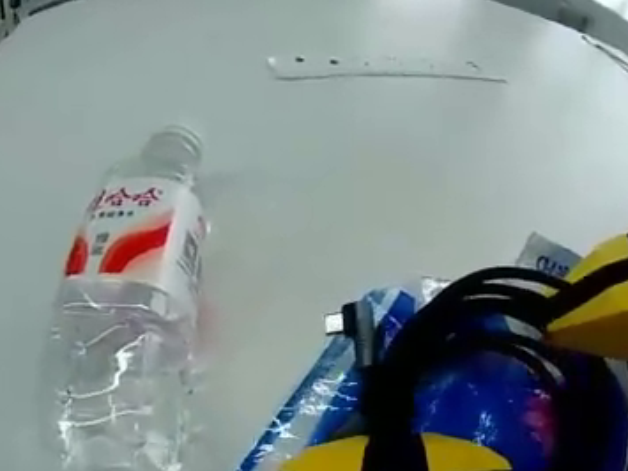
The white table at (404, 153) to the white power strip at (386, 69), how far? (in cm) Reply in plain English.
The real-world distance between the white table at (404, 153) and the white power strip at (386, 69) is approximately 14.9 centimetres.
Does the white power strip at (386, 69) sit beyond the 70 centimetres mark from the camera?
no
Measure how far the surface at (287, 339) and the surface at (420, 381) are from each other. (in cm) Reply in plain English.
A straight line from the surface at (287, 339) to the surface at (420, 381) would be 6.2 centimetres long.
